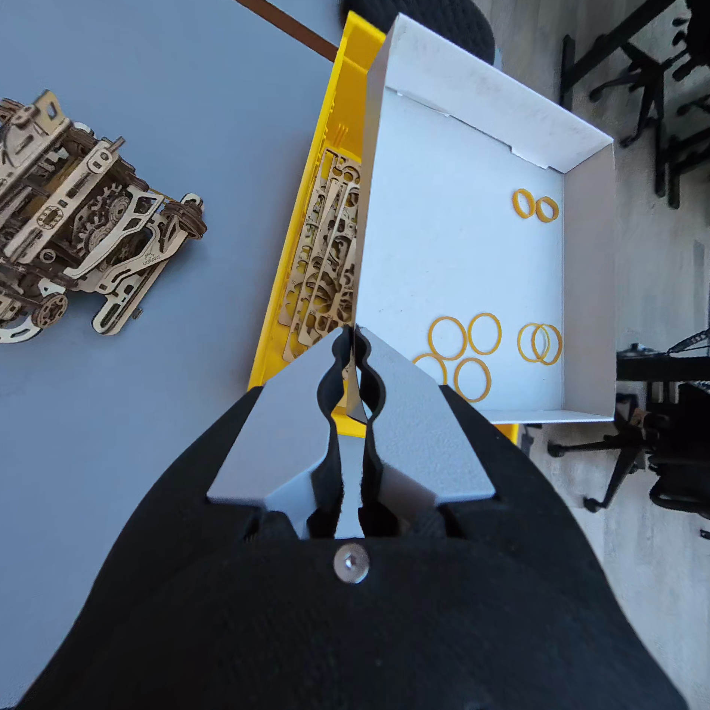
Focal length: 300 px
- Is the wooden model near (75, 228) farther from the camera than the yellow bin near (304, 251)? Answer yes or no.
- no
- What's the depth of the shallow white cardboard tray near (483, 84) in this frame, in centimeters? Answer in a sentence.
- From the viewpoint of this photo, the shallow white cardboard tray near (483, 84) is 16.7 centimeters away.
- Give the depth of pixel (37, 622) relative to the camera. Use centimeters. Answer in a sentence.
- Seen from the camera, pixel (37, 622) lies at a depth of 20.6 centimeters.
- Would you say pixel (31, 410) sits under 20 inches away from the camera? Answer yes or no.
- yes
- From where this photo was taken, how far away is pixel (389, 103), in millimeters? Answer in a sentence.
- The distance between the lens and pixel (389, 103) is 170 millimeters.
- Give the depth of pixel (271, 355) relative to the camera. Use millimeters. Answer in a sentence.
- From the viewpoint of this photo, pixel (271, 355) is 271 millimeters away.
